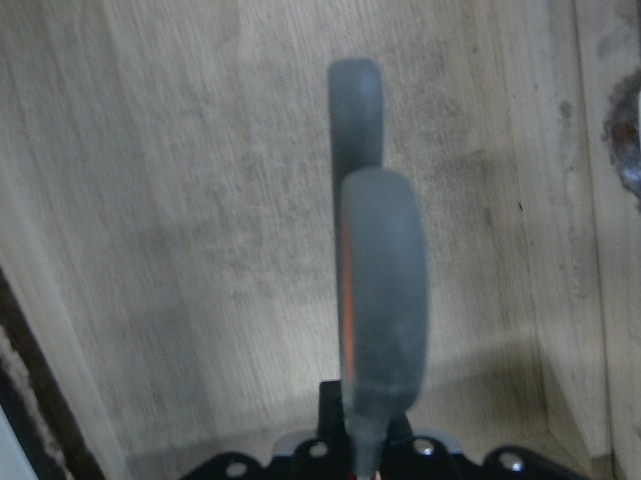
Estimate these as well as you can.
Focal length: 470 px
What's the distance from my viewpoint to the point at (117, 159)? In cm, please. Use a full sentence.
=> The estimated depth of the point at (117, 159) from the camera is 19.2cm.
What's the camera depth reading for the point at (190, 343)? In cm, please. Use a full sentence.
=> The z-distance from the camera to the point at (190, 343) is 21.3cm.
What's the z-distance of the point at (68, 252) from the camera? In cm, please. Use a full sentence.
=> Relative to the camera, the point at (68, 252) sits at a depth of 20.0cm.
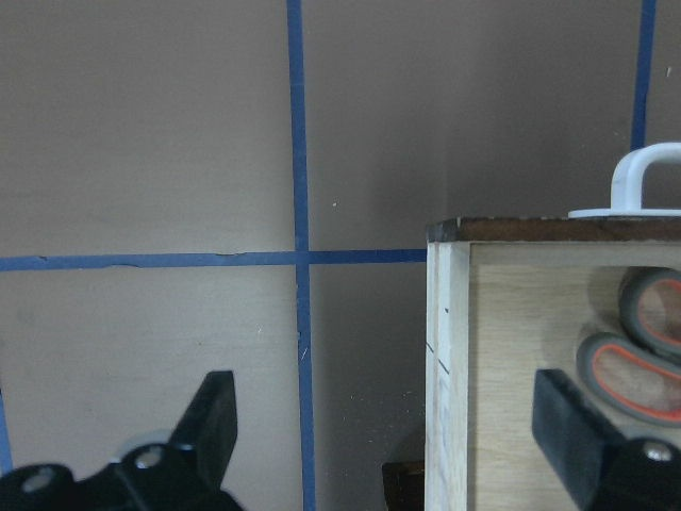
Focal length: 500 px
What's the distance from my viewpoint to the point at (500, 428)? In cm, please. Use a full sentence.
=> The estimated depth of the point at (500, 428) from the camera is 26.1cm.
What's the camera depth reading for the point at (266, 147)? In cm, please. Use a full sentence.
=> The z-distance from the camera to the point at (266, 147) is 35.1cm.
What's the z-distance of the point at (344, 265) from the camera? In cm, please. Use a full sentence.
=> Relative to the camera, the point at (344, 265) sits at a depth of 36.6cm.
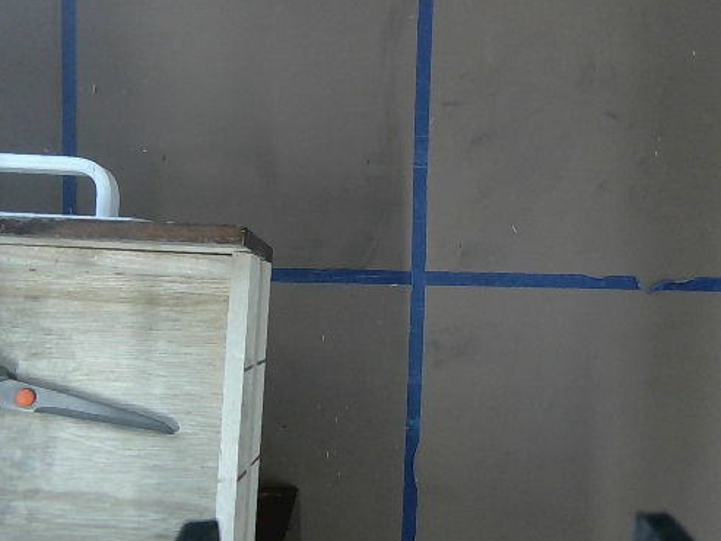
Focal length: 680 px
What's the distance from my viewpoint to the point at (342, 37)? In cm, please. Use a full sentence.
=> The estimated depth of the point at (342, 37) from the camera is 46.2cm.
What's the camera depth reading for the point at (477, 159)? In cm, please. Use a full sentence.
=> The z-distance from the camera to the point at (477, 159) is 46.6cm.
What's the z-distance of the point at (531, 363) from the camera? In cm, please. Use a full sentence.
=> Relative to the camera, the point at (531, 363) sits at a depth of 47.5cm.
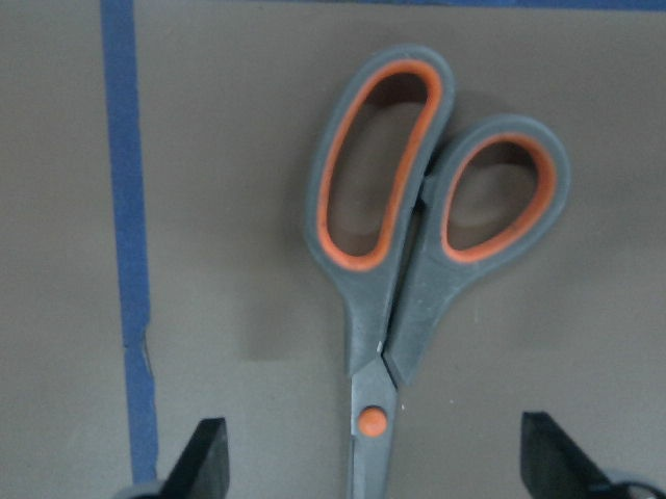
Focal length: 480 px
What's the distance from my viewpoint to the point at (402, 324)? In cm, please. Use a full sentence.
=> The estimated depth of the point at (402, 324) from the camera is 15.6cm.
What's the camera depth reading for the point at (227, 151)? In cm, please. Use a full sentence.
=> The z-distance from the camera to the point at (227, 151) is 15.2cm.
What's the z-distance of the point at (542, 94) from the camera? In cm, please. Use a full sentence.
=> Relative to the camera, the point at (542, 94) sits at a depth of 15.2cm.
